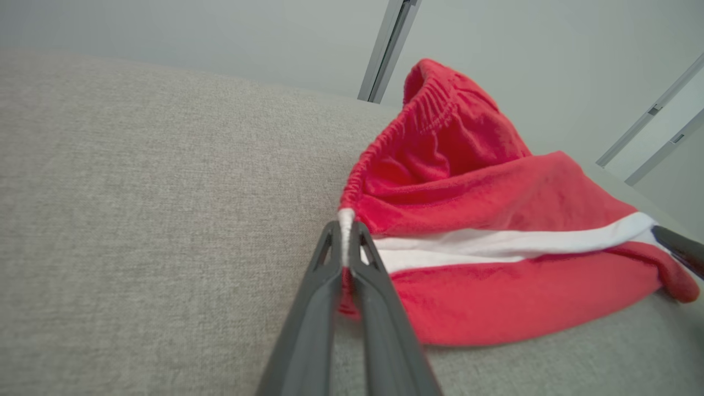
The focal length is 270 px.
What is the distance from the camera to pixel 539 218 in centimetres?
16.2

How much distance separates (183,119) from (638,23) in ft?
3.38

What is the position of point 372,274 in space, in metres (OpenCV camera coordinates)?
(0.006, 0.023, 0.076)

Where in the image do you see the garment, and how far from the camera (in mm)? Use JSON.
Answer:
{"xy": [494, 220], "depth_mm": 142}

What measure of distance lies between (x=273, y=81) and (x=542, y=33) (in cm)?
61.7

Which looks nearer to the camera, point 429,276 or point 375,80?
point 429,276

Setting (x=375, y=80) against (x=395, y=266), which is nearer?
(x=395, y=266)

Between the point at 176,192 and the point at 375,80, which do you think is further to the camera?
the point at 375,80

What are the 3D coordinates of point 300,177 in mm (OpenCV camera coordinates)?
(-31, -8, 167)

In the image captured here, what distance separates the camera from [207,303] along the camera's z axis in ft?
0.33

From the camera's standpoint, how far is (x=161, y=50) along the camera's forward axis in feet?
1.50

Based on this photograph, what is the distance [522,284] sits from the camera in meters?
0.14

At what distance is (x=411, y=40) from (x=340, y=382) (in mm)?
614

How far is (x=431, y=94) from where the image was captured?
12.7 cm

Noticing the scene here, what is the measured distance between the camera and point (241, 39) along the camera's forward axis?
18.83 inches

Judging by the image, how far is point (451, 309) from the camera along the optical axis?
0.394 feet

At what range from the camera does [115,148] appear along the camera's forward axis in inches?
5.59

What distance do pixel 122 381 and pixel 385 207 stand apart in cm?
10.9
